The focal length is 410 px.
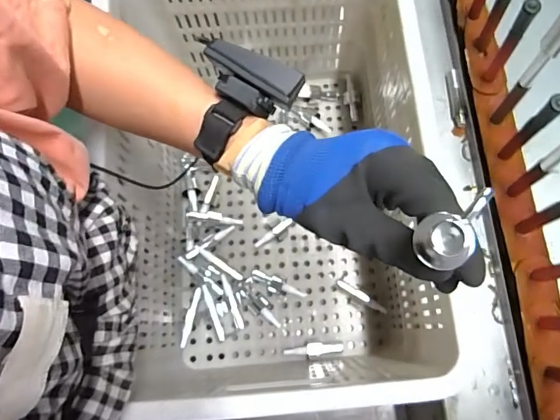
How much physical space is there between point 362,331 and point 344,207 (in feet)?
1.473

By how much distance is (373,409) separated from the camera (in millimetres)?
633

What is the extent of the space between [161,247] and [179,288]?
101mm

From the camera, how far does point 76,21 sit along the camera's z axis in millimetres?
315

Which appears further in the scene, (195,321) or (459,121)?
(195,321)

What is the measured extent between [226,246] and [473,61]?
1.519 feet

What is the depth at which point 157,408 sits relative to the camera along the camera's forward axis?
1.185ft

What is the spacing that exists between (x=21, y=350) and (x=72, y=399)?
143mm

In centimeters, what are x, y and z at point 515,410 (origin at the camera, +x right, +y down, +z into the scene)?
(26.9, 22.9, 45.0)

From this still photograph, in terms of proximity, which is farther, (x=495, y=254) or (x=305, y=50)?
(x=305, y=50)

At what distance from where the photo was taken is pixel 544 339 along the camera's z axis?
0.448 metres

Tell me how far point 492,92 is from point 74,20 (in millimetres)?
489

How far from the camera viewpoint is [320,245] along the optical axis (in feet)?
2.249

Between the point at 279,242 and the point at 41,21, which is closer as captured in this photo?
the point at 41,21

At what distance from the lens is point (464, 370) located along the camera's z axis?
0.353 m

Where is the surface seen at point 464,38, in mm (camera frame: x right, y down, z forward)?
(266, -247, 579)

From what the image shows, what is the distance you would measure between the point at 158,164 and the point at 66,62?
1.072 ft

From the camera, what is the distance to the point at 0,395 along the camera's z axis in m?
0.185

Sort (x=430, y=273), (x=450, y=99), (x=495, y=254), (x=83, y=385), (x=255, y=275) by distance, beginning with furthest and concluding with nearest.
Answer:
(x=255, y=275) → (x=450, y=99) → (x=495, y=254) → (x=83, y=385) → (x=430, y=273)

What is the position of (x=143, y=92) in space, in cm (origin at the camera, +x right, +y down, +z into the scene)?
(-9.7, -8.4, 30.7)

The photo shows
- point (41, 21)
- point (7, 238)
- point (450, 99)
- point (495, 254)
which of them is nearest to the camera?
point (7, 238)

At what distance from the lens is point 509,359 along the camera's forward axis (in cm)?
46.8

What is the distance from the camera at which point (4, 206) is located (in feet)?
0.655
